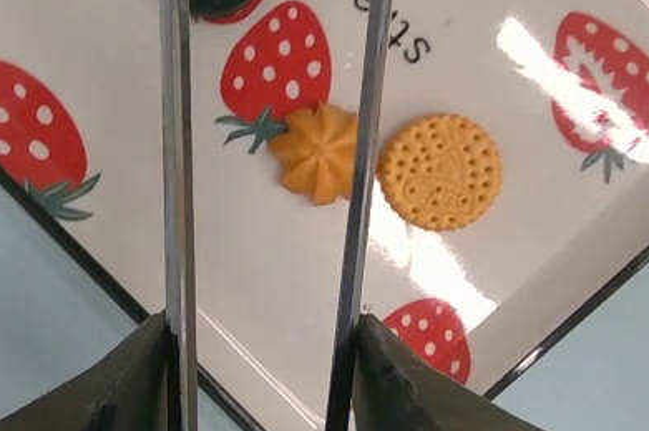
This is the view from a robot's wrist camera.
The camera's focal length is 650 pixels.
To stop the round orange cookie at [439, 166] from being pushed sideways into the flower-shaped orange cookie at [314, 150], which side of the round orange cookie at [439, 166] should a stopper go on, right or left, as the camera sees it?
left

Held up as a printed transparency and seen from its reverse side, which side of the round orange cookie at [439, 166] would the flower-shaped orange cookie at [314, 150] be on, left or right?
right

